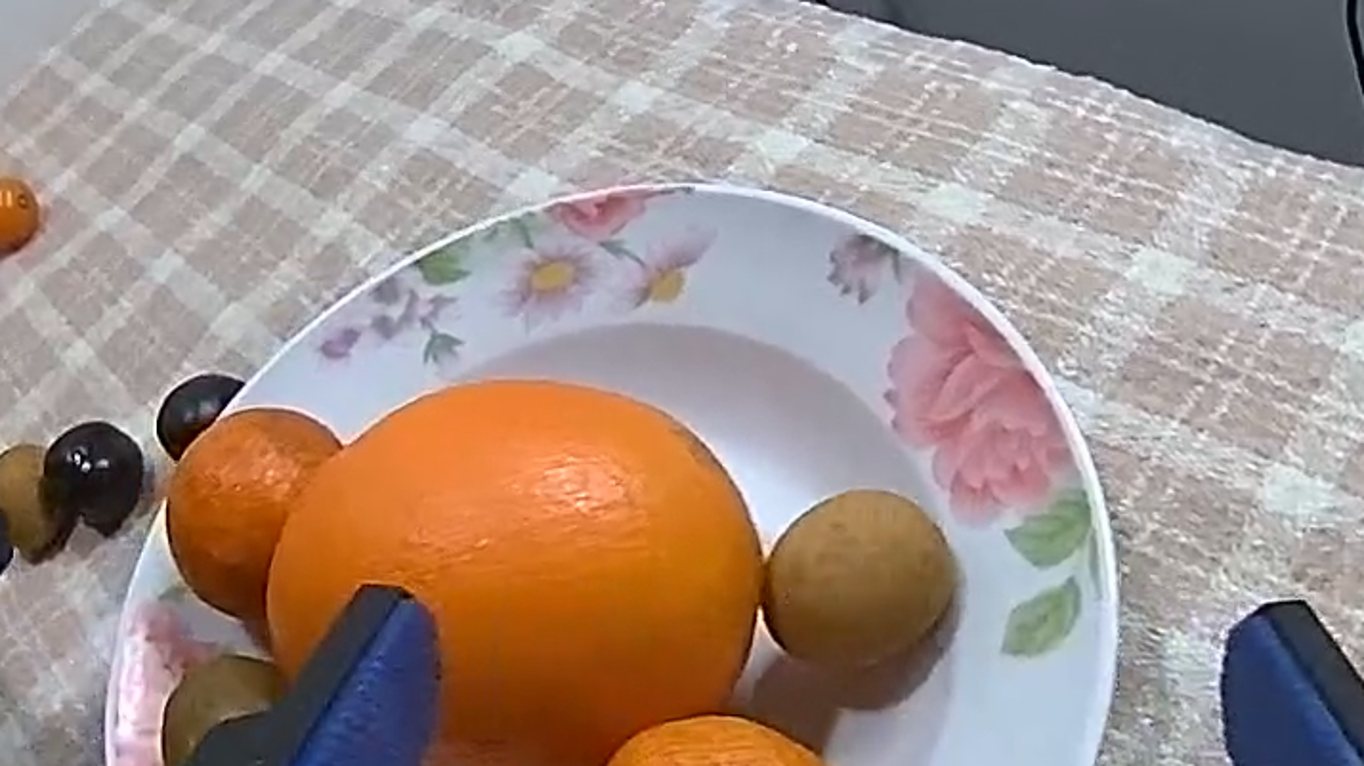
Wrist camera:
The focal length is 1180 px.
Q: Does the green-brown fruit at <862, 577> measure less than 5 cm in width? True or false?
A: True
Q: Which side of the green-brown fruit at <862, 577> is the large orange at <575, 543> on in the image, left or right?
A: Left
